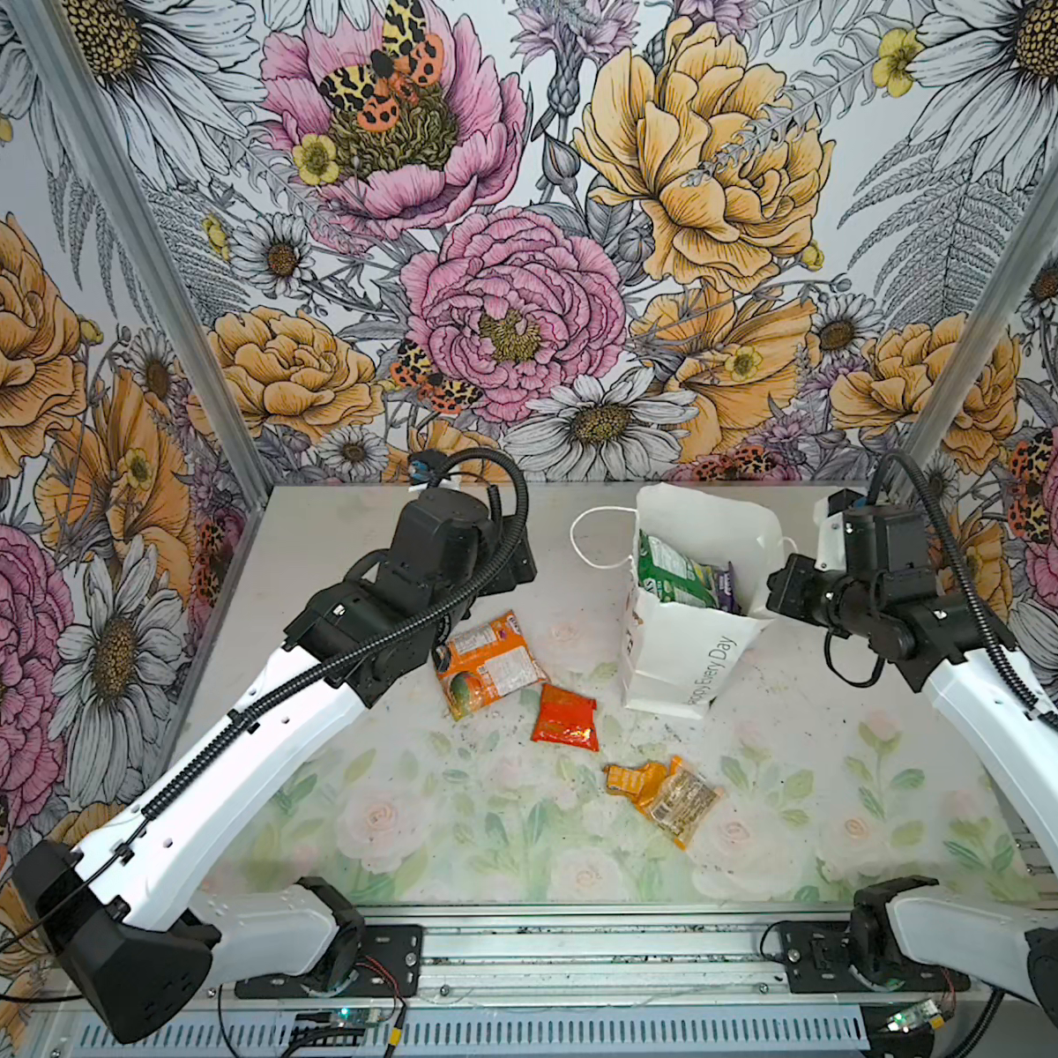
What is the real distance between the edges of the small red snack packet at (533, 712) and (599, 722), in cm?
9.2
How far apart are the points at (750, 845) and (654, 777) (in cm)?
14.1
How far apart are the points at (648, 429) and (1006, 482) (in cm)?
55.0
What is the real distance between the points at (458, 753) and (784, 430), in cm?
77.6
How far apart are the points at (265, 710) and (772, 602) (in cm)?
50.7
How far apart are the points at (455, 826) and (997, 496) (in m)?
0.924
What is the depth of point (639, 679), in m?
0.875
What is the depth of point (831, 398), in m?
1.138
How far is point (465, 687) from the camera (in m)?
0.944
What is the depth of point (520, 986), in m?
0.742
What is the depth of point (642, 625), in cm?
79.8
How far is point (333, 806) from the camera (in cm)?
86.5
